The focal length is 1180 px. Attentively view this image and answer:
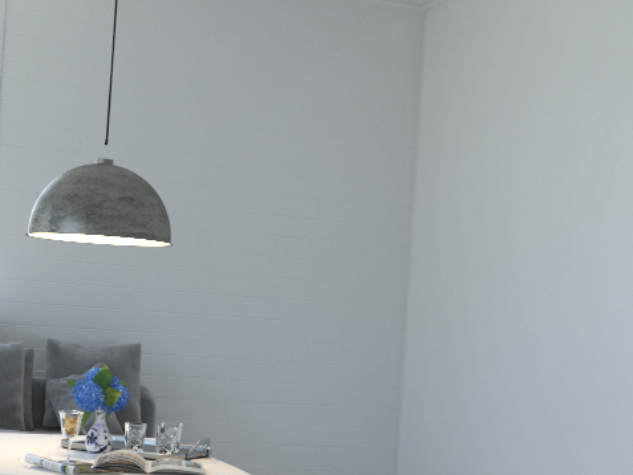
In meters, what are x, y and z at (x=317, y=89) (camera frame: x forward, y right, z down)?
(8.55, 0.00, -1.06)

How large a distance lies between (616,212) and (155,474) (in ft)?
10.8

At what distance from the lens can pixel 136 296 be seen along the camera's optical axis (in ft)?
26.2

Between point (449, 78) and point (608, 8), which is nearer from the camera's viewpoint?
point (608, 8)

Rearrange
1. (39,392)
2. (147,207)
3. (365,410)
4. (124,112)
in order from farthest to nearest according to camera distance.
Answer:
(365,410) > (124,112) > (39,392) > (147,207)

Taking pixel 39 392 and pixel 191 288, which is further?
pixel 191 288

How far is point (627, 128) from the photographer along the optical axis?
6.50 metres

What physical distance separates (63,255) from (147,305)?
68 cm

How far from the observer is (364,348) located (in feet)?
28.2

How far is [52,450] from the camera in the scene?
186 inches

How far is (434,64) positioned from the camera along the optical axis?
8653mm

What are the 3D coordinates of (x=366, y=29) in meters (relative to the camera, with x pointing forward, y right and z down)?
(8.72, 0.36, -1.50)

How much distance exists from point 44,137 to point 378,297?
268 cm

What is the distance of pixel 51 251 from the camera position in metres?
7.78

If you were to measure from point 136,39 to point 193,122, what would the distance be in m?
0.69

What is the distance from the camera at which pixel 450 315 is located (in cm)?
809

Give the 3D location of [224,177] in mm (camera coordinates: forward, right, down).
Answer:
(8261, -644, -423)

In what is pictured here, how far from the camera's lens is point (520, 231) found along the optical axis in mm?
7373

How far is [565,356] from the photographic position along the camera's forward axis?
6.81m

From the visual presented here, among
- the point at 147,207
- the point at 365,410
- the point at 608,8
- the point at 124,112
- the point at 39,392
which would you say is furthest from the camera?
the point at 365,410

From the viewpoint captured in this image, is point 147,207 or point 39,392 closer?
point 147,207

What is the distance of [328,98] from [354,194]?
0.71m

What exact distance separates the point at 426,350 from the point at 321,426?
3.04 ft
